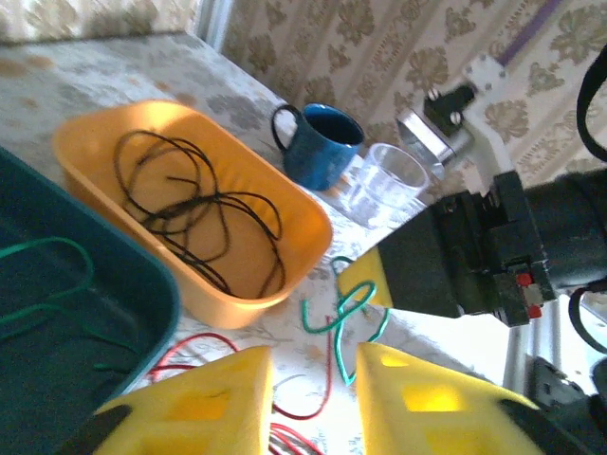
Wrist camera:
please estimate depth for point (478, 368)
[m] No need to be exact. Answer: 0.41
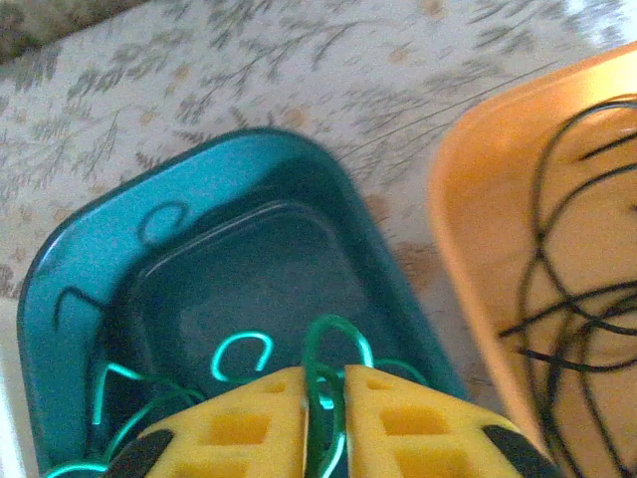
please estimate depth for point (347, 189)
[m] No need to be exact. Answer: 0.16
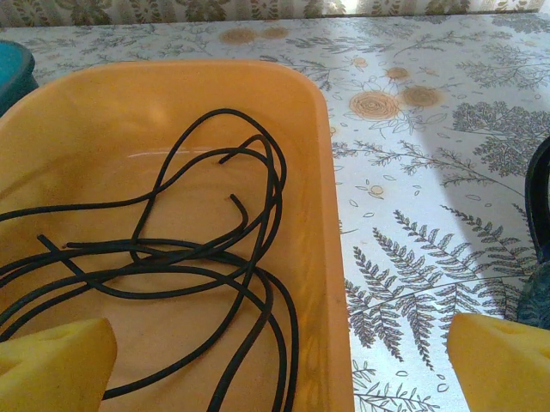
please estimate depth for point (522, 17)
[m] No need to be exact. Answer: 0.36
